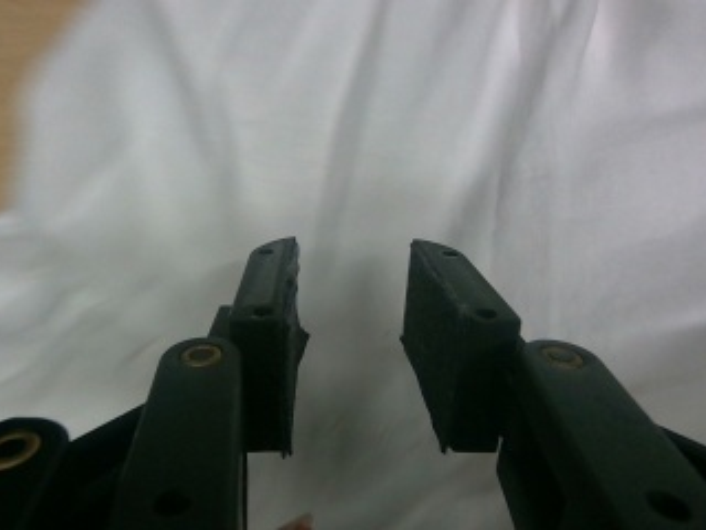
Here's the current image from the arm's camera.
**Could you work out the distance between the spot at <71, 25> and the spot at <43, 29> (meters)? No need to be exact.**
roughly 0.01 m

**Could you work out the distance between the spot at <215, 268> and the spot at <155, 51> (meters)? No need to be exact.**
roughly 0.09 m

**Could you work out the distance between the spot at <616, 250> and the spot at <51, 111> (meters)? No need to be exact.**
roughly 0.19 m

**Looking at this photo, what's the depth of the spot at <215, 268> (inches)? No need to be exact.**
roughly 5 in

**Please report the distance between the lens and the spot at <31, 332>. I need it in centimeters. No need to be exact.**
roughly 13 cm

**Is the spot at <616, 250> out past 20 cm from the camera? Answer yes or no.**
no

